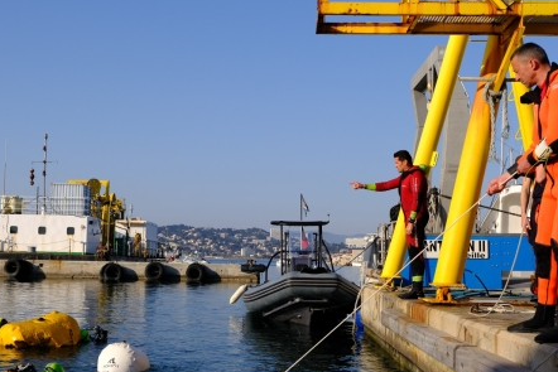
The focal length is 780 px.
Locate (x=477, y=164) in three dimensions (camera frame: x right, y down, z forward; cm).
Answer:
(287, -31, 1133)

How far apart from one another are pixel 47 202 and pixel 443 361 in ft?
153

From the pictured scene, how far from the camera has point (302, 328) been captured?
17.6 m

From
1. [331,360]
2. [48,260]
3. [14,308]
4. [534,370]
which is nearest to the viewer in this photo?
[534,370]

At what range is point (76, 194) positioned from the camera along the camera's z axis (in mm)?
52485

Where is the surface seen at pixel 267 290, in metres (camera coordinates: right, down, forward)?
(-0.28, 2.42, 17.87)

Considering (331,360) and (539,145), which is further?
(331,360)

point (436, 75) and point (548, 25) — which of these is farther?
point (436, 75)

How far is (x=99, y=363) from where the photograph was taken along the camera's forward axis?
1086 centimetres

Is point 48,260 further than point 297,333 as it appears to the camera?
Yes

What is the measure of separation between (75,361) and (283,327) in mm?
6819

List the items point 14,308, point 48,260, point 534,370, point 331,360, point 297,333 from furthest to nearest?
point 48,260
point 14,308
point 297,333
point 331,360
point 534,370

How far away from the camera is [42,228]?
161ft

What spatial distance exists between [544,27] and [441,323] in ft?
12.6

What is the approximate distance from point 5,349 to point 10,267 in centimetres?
3010

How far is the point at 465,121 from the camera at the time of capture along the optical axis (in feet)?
60.5

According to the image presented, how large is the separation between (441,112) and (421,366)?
5.78 meters

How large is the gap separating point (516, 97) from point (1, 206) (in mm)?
44866

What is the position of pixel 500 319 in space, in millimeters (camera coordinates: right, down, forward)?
(2302, 1392, 8140)

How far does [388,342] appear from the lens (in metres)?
12.8

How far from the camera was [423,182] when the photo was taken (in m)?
11.6

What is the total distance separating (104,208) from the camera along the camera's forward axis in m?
55.9

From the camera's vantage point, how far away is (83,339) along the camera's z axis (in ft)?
46.7
